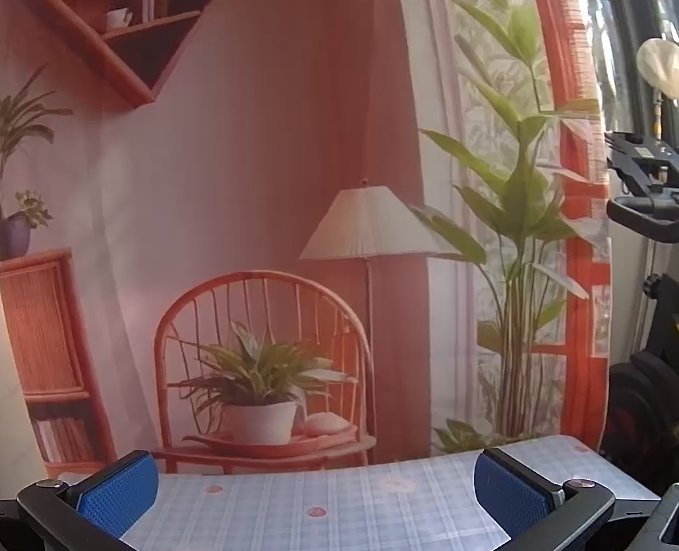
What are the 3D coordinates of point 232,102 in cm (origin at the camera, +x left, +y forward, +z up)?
(18.0, 79.8, 30.5)

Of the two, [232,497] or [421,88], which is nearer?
[232,497]

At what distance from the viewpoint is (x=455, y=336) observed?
88.6 cm

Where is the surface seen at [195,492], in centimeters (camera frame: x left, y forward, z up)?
(22.8, 69.4, -34.0)

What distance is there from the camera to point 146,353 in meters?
0.857

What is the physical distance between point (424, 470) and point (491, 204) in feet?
1.562

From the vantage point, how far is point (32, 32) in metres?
0.756

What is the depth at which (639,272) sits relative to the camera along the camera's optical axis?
1187mm

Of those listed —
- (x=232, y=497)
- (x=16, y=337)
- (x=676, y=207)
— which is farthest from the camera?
(x=16, y=337)

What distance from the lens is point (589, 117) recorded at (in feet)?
2.723

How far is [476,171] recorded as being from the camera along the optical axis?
0.838 meters

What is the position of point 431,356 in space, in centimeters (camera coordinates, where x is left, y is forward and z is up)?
(-17.3, 89.1, -14.8)

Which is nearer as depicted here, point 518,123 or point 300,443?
point 518,123

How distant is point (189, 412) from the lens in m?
0.881

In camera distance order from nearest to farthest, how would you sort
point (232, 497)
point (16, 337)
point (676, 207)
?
point (232, 497) < point (676, 207) < point (16, 337)

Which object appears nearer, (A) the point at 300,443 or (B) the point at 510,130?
(B) the point at 510,130

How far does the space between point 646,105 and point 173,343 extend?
145.1 cm

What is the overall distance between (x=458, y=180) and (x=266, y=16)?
0.449 m

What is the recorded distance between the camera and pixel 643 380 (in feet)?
2.922

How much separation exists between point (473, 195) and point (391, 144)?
0.557 feet

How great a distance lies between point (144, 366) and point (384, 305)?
0.464 m

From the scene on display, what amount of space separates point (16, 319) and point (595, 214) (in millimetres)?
1166

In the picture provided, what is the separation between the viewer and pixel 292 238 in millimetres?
838
